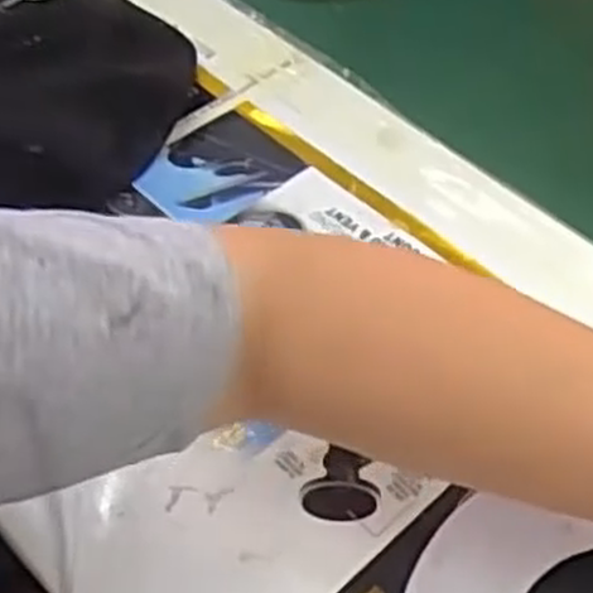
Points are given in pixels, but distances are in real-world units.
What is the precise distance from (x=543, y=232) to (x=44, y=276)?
1.116ft

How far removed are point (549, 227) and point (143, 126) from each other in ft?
0.827

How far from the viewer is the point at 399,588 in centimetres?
44.3

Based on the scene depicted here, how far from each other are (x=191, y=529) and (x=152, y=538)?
1.8cm

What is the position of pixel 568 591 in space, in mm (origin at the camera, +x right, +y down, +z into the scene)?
(122, 132, 432)

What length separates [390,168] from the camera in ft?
2.021

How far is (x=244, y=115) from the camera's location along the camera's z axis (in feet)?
2.184

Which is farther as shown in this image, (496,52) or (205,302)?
(496,52)

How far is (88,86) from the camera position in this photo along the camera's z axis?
1.982 ft

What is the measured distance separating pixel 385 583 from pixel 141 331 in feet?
0.608

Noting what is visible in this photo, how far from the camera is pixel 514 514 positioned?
453mm

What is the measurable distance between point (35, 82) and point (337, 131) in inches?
7.31

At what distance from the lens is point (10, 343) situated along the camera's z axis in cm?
30.4

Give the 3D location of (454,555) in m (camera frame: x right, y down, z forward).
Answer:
(0.072, 0.117, 0.443)

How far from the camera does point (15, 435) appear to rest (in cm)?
31.7

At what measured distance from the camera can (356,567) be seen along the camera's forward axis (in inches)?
17.83

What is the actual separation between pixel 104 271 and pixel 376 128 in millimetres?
347

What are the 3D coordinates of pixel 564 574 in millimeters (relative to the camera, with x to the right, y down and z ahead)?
(121, 125, 435)

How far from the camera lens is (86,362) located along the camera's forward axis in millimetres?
322
